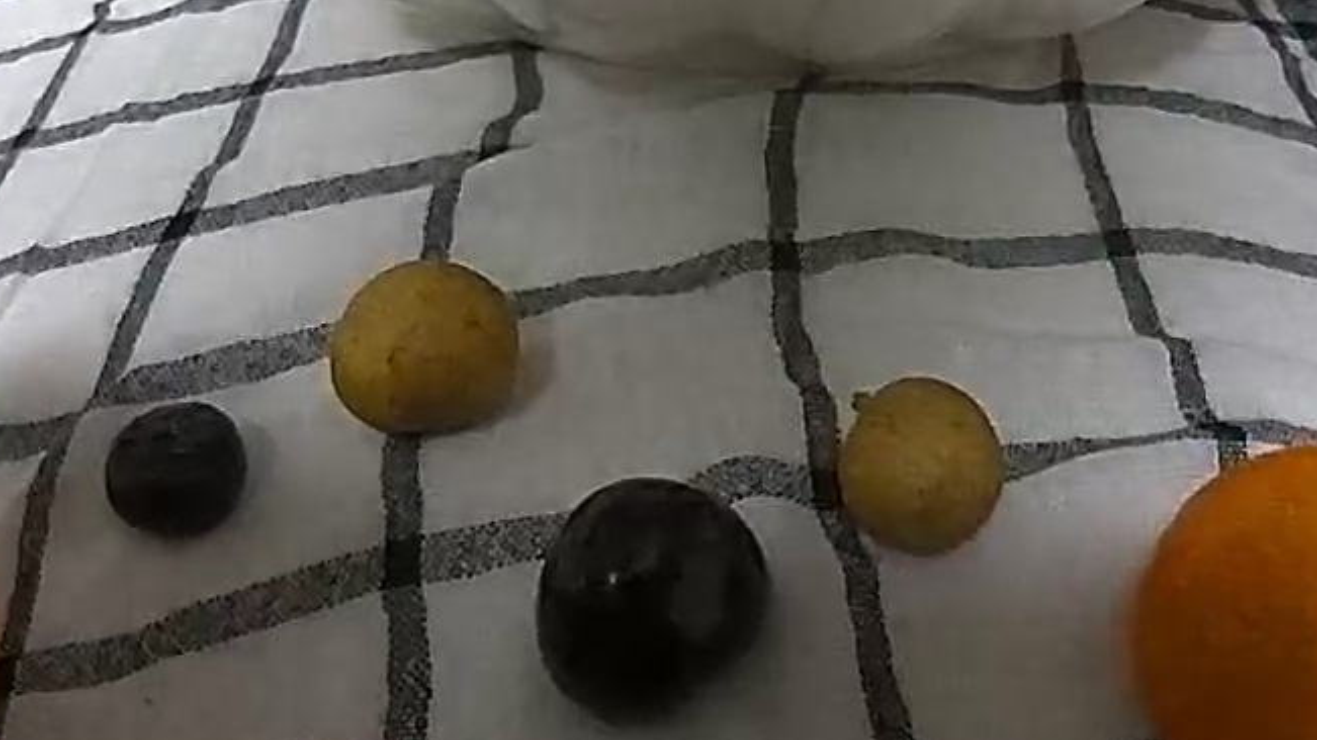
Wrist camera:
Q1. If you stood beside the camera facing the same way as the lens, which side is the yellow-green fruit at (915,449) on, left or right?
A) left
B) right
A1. B) right

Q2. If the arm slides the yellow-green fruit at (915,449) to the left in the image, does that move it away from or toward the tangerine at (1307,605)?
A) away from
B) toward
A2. A) away from

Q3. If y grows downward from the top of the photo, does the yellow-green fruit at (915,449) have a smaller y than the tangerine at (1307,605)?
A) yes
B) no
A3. A) yes

